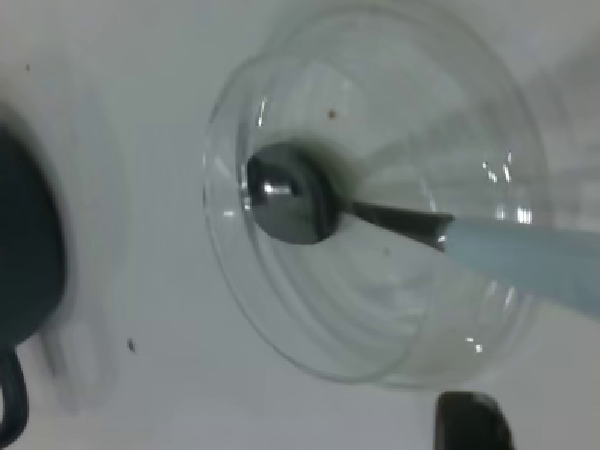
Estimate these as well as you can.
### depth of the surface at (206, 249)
Roughly 26.6 cm.

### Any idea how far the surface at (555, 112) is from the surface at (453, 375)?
They're about 6.6 cm apart.

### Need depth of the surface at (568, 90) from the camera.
Depth: 16.9 cm.

